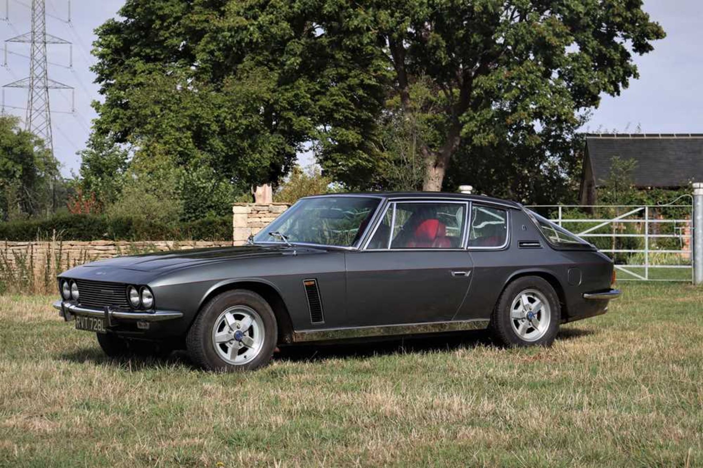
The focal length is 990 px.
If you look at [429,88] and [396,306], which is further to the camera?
[429,88]

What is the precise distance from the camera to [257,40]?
3881cm

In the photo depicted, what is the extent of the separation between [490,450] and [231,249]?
4.32 meters

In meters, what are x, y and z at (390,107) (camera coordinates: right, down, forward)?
(2.16, -7.03, 54.62)

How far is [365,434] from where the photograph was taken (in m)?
5.59

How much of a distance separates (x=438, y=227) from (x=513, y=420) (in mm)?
3537

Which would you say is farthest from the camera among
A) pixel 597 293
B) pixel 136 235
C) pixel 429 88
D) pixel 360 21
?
pixel 429 88

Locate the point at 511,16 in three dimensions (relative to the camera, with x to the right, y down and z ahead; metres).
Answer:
(6.05, -8.23, 37.31)

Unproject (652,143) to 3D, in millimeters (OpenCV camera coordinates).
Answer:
(14738, -4426, 48344)

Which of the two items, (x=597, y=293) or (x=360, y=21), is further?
(x=360, y=21)

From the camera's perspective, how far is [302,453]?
520cm

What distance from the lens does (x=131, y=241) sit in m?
20.9

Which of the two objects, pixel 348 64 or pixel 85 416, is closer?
pixel 85 416

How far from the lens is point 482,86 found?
120 feet

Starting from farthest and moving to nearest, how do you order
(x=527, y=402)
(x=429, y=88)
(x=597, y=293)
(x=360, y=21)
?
(x=429, y=88) → (x=360, y=21) → (x=597, y=293) → (x=527, y=402)

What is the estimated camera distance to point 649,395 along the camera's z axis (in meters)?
6.71

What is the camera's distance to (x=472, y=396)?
264 inches

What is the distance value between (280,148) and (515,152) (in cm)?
1483

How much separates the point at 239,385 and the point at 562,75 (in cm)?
3186

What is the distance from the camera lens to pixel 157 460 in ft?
16.5

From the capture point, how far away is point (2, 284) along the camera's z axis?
58.1 feet

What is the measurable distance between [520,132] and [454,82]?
201 inches

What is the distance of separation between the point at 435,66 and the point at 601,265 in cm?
3174
